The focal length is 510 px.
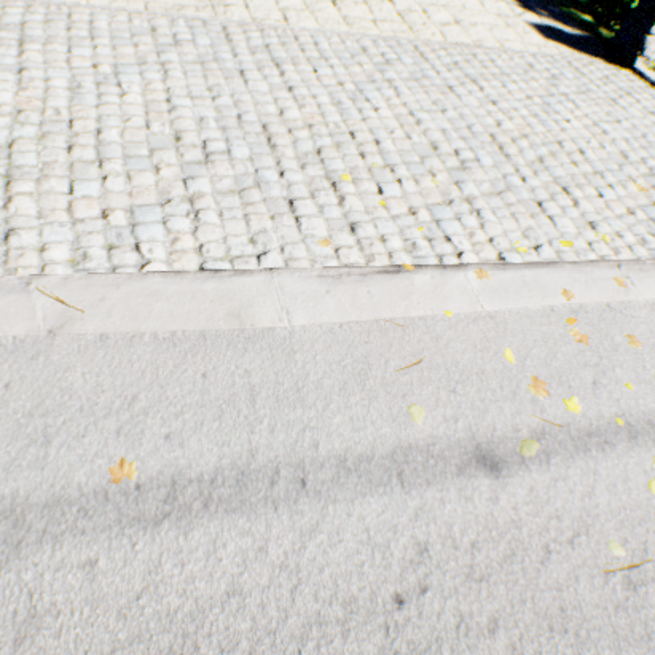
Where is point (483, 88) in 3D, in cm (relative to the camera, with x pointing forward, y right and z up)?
(533, 154, 244)

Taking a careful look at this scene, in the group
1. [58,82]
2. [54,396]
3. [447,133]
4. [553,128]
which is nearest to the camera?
[54,396]

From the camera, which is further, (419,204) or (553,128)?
(553,128)

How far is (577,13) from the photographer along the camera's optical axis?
776 centimetres

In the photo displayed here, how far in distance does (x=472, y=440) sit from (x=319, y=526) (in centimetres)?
98

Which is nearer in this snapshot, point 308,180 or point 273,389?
point 273,389

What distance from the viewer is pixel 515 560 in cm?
252

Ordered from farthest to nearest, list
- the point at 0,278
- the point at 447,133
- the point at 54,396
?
the point at 447,133 → the point at 0,278 → the point at 54,396

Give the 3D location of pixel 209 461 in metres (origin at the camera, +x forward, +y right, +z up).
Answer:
(2.29, -0.55, -0.60)

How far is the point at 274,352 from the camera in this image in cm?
274

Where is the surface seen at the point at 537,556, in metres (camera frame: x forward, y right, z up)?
(2.57, 0.94, -1.05)

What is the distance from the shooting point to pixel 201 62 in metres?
4.17

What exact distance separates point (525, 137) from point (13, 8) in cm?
465

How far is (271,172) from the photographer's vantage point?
139 inches

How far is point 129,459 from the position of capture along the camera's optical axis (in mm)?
2175

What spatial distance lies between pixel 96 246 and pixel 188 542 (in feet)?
5.50

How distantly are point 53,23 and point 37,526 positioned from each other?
4099 millimetres

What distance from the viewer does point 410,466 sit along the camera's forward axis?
8.59 feet

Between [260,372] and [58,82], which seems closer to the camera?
[260,372]

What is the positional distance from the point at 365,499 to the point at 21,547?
4.79 feet

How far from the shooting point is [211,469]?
89.6 inches

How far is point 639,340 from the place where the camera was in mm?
3700

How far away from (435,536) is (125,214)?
241cm
